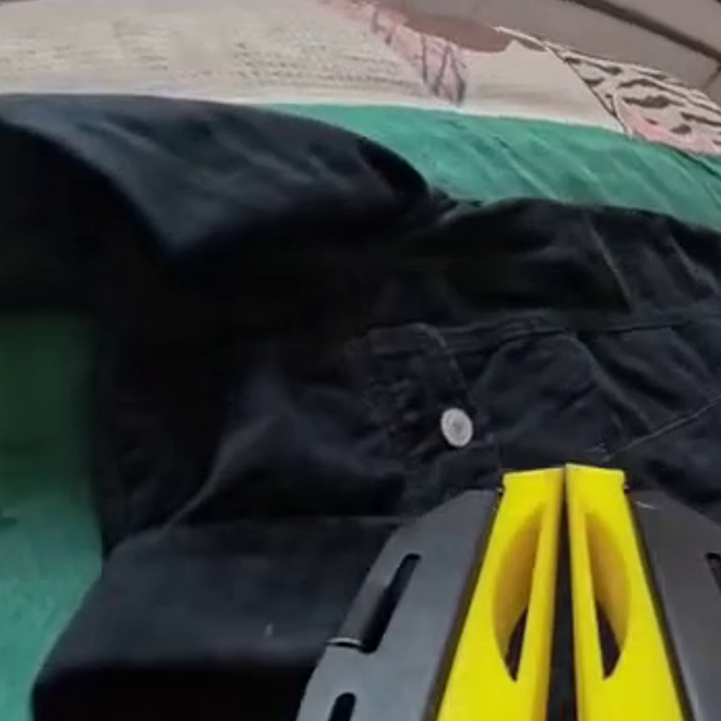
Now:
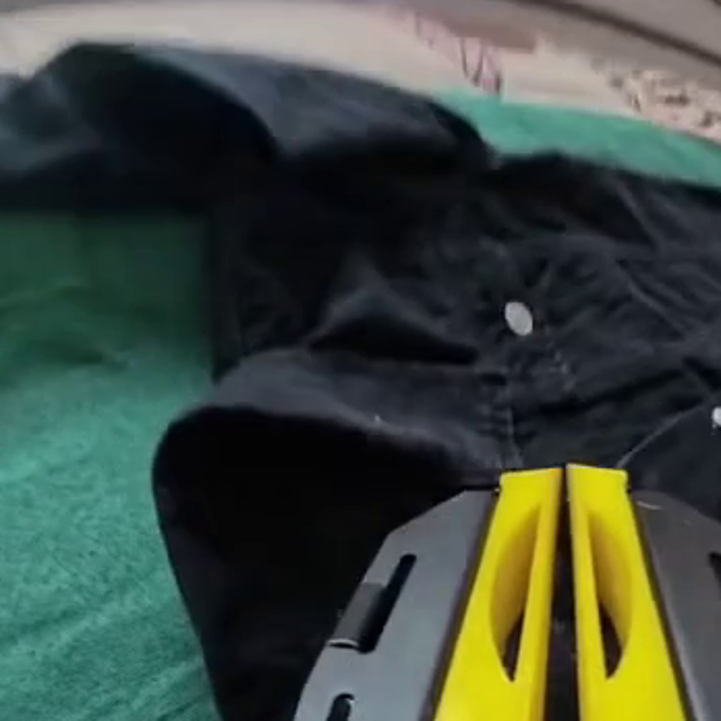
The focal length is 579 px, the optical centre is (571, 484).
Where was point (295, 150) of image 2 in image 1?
[185, 243]
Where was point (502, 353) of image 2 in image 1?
[433, 477]
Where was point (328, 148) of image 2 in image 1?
[230, 231]
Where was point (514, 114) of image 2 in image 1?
[474, 136]
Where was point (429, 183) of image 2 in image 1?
[361, 251]
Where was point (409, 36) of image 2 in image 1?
[360, 32]
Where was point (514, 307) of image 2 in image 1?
[452, 414]
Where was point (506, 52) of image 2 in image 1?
[472, 52]
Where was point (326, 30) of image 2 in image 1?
[265, 26]
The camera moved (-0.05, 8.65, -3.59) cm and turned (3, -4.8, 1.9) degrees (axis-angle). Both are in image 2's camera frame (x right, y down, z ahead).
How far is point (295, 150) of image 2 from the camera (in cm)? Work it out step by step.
In image 1: (185, 243)
Lens distortion: too large to triangulate
Depth ≈ 23.7 cm
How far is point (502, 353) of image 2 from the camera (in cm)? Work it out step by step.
In image 1: (433, 477)
Lens distortion: small
Without the rotation = (433, 477) rotated by (-3, 4.8, -1.9) degrees = (484, 511)
Parallax in y = 511 - 353 = 158 px
Pixels from centre = 511 - 484 = 27 px
Depth = (focal length · move down - pixels from centre · move ahead) / parallax = (579 · 8.65 - 27 · (-3.59)) / 158 = (5008.35 - (-96.93)) / 158 = 5105.28 / 158 = 32.3 cm
